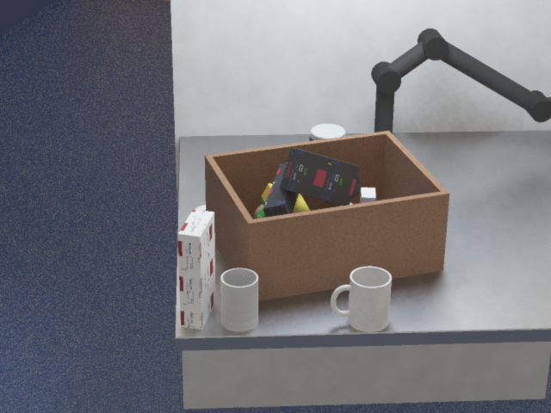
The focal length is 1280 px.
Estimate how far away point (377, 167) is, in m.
2.702
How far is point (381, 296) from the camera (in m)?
2.288
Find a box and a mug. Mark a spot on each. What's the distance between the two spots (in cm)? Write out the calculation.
Box: at (319, 176), depth ≈ 243.2 cm
Mug: at (239, 299), depth ≈ 228.2 cm
Offset in the image plane ≈ 26.7 cm
Depth offset = 243.2 - 228.2 = 15.0 cm
Total distance = sqrt(offset in the image plane^2 + depth offset^2) = sqrt(26.7^2 + 15.0^2) = 30.6 cm
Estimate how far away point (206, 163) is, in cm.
257.0
